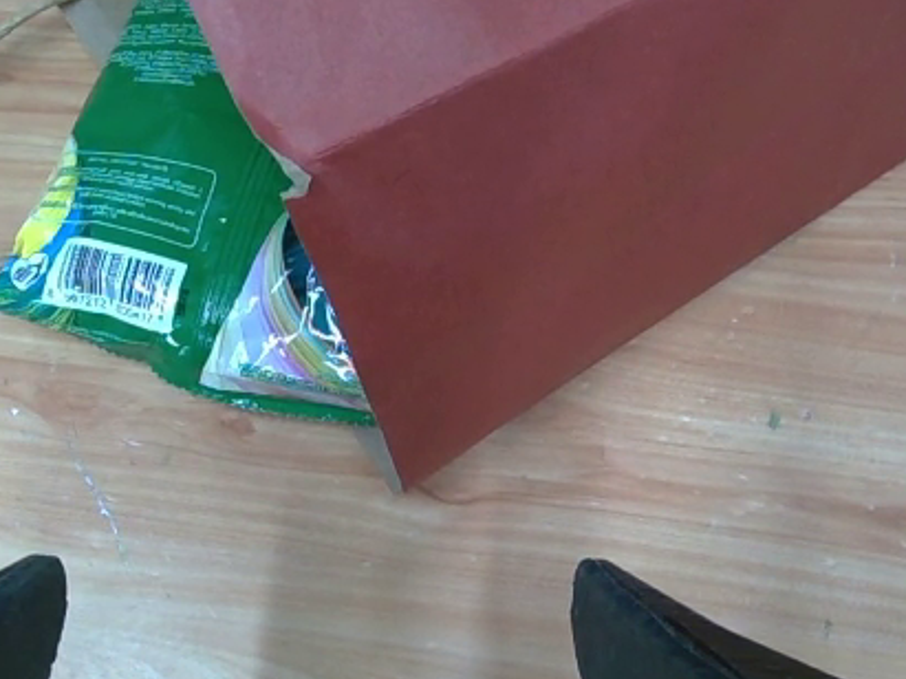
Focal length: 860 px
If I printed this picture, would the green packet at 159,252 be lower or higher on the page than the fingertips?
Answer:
Higher.
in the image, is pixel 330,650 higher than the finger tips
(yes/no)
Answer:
No.
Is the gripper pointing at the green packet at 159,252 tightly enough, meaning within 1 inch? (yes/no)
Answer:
No.
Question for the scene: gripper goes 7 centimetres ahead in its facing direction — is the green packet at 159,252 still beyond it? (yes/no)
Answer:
Yes.
